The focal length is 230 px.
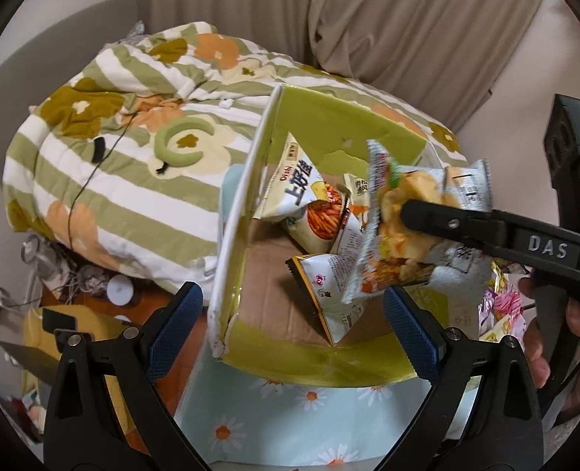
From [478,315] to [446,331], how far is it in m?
0.170

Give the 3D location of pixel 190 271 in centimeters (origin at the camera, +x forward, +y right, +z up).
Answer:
(46.3, -21.3, -7.8)

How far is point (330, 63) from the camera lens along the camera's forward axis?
34.28 inches

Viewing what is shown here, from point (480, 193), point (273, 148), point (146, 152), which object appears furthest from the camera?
point (146, 152)

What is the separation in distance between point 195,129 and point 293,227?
0.519 metres

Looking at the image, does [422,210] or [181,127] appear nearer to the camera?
[422,210]

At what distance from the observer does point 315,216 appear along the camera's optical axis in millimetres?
252

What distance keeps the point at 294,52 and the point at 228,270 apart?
124.3 centimetres

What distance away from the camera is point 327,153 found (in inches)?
13.02

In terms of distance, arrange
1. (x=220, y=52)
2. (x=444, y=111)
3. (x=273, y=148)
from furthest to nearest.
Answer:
1. (x=444, y=111)
2. (x=220, y=52)
3. (x=273, y=148)

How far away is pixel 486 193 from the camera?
112 mm

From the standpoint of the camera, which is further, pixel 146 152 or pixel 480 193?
pixel 146 152

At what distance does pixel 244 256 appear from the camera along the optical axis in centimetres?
25.1

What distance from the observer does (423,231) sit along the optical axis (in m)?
0.124

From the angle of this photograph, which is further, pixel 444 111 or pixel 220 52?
pixel 444 111

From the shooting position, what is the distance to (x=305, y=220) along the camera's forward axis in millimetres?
254

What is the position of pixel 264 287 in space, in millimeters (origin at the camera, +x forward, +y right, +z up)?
(250, -28, -57)

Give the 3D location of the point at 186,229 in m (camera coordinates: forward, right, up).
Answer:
(0.481, -0.231, 0.011)

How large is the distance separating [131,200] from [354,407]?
0.598 metres

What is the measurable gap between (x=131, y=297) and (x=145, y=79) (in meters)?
0.797

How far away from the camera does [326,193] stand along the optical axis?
0.825ft

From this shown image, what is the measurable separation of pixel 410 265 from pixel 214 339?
0.129 metres

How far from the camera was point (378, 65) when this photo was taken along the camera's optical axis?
92.1 centimetres
